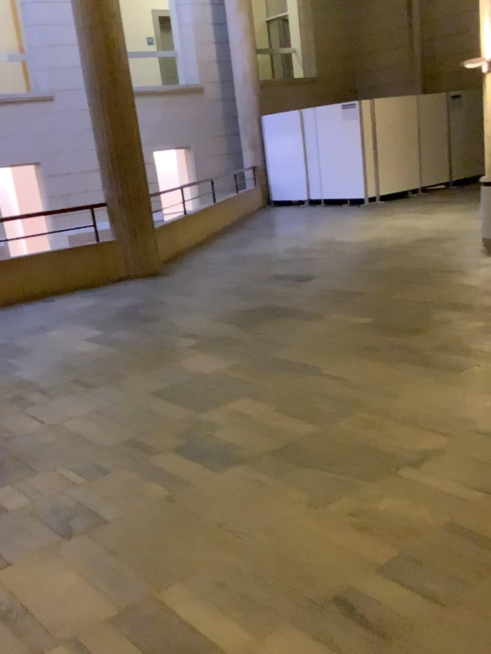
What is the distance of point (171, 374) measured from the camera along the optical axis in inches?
196

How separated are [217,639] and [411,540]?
2.71 feet

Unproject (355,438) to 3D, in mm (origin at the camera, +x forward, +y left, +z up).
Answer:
(3641, -539, -546)

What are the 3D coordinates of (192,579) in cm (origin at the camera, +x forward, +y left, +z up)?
(259, 18, -88)

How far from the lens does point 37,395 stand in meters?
4.89

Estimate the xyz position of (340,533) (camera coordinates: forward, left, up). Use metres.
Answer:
(2.78, -0.36, -0.78)

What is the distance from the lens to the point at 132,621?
2.39 meters

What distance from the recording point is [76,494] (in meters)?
3.38

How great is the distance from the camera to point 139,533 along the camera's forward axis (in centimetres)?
295

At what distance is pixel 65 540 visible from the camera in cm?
298

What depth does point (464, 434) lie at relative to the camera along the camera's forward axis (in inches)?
139

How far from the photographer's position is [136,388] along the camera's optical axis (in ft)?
15.7

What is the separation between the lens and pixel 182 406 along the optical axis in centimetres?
435
